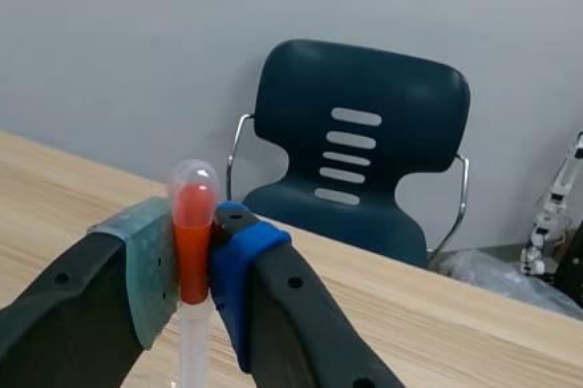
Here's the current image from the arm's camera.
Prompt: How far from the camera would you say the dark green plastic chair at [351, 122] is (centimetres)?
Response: The dark green plastic chair at [351, 122] lies at roughly 115.0 cm from the camera.

